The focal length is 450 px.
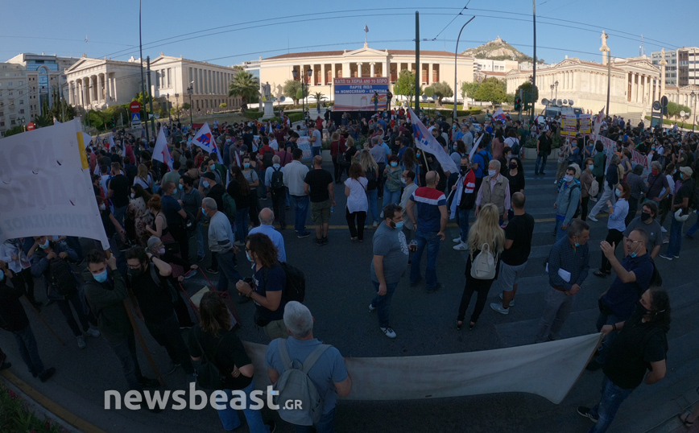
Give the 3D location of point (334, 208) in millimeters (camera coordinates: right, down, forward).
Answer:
(-379, -195, 11352)

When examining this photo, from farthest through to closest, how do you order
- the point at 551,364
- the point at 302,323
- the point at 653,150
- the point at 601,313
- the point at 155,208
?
the point at 653,150, the point at 155,208, the point at 601,313, the point at 551,364, the point at 302,323

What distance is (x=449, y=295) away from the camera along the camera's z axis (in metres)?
6.47

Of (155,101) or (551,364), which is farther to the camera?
(155,101)

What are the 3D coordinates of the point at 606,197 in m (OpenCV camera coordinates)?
(5.20, -0.38, 9.01)

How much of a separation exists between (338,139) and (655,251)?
32.0 feet

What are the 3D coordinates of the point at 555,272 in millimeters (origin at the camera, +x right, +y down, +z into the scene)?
(2189, 595, 4742)

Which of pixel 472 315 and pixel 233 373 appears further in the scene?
pixel 472 315

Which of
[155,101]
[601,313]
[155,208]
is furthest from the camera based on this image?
[155,101]

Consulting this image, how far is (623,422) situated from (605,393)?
0.72 metres

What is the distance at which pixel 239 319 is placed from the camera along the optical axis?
5730mm

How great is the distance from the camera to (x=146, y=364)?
5113 mm

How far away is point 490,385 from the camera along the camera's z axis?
3990 millimetres

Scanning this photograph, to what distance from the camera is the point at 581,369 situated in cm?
388

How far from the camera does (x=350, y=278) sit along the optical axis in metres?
7.13

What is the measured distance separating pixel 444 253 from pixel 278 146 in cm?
713

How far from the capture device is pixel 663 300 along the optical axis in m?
3.27

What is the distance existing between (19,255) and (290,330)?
4.74m

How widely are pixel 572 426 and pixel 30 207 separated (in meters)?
5.64

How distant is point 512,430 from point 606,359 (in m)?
1.03

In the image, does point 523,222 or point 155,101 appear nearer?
point 523,222

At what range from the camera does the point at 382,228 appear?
5.05m

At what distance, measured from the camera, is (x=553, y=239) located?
29.3 feet
